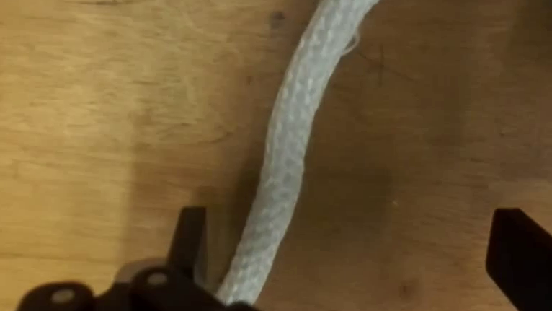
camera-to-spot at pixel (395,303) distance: 19.3 centimetres
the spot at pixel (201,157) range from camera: 17.5 centimetres
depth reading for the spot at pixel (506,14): 17.1 centimetres
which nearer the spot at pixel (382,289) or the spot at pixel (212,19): the spot at pixel (212,19)
